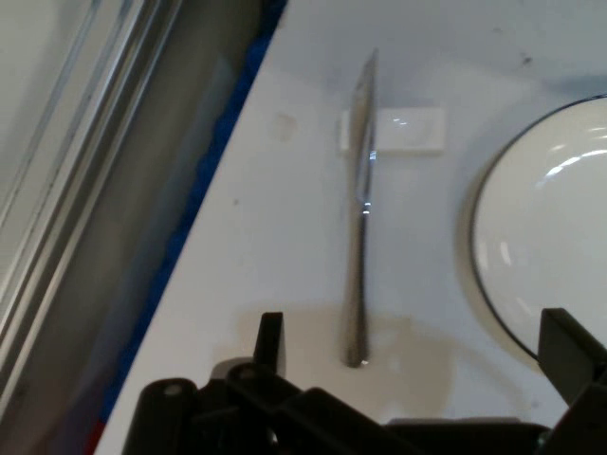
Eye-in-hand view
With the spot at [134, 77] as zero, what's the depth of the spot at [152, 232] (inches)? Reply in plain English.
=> The spot at [152, 232] sits deeper in the scene than the spot at [134, 77], by 6.5 inches.
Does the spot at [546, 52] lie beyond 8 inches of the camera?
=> Yes
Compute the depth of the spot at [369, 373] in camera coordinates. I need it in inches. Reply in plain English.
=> Relative to the camera, the spot at [369, 373] sits at a depth of 16.0 inches.
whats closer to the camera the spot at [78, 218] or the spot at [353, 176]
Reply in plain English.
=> Comparing the spot at [78, 218] and the spot at [353, 176], the smaller distance from the camera belongs to the spot at [353, 176].
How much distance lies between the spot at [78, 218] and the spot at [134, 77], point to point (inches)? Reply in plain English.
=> The distance of the spot at [78, 218] from the spot at [134, 77] is about 5.4 inches.
